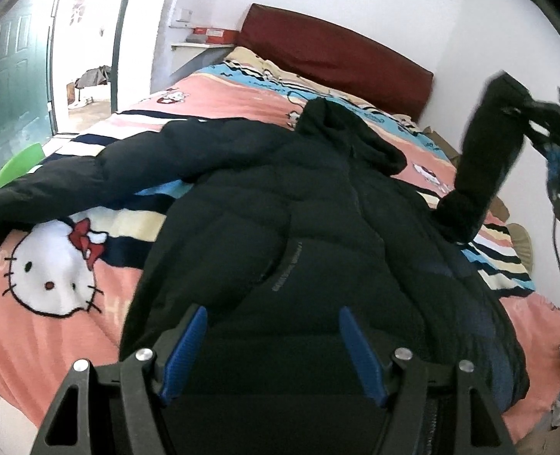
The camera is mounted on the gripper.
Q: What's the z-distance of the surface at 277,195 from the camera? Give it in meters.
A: Approx. 0.306 m.
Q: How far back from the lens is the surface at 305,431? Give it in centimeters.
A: Approx. 9.3 cm.
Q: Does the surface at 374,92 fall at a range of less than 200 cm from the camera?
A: Yes.
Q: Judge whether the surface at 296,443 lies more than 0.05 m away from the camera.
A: Yes.
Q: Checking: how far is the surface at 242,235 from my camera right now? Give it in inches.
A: Approx. 8.6 in.
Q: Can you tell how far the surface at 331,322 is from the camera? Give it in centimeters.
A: Approx. 15.7 cm.
